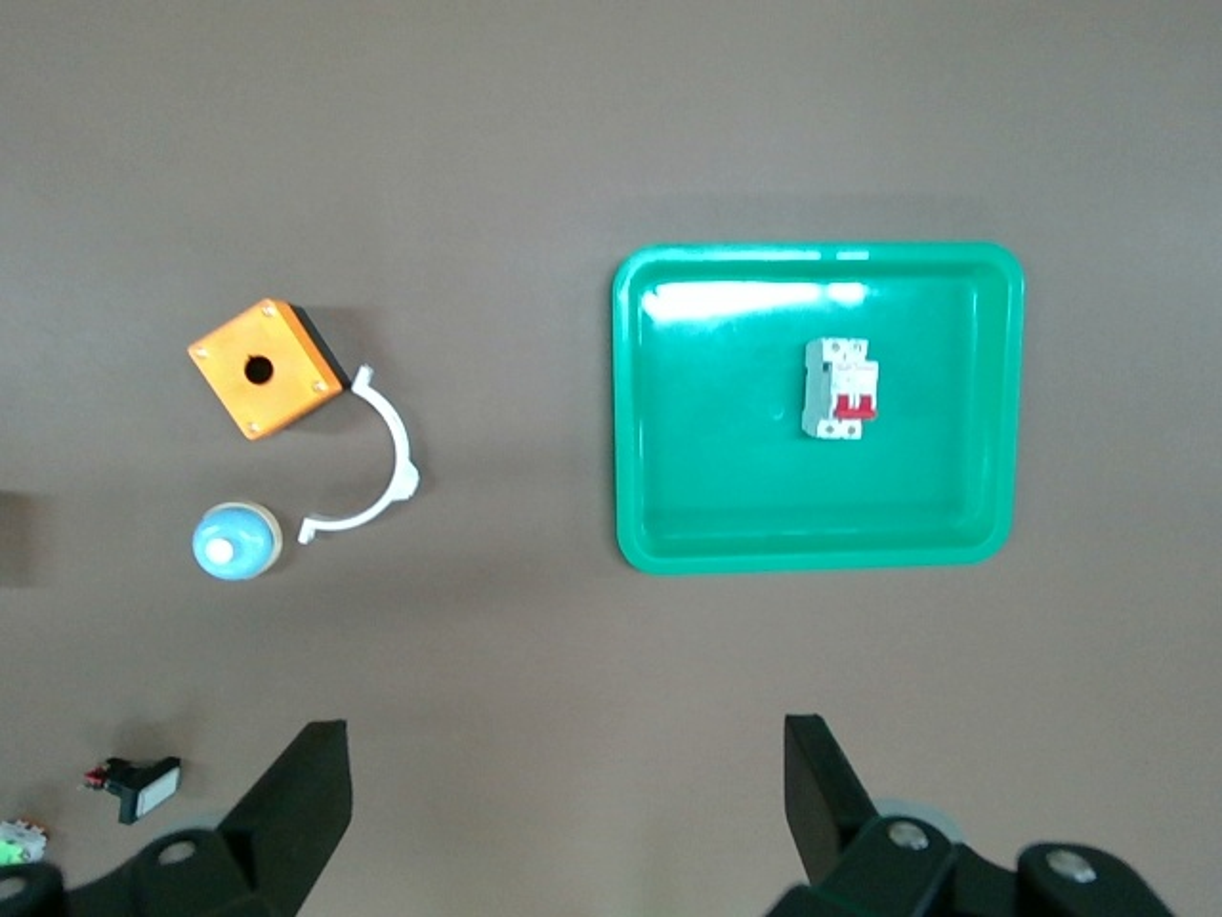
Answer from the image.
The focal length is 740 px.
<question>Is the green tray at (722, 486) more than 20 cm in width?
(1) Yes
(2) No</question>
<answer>(1)</answer>
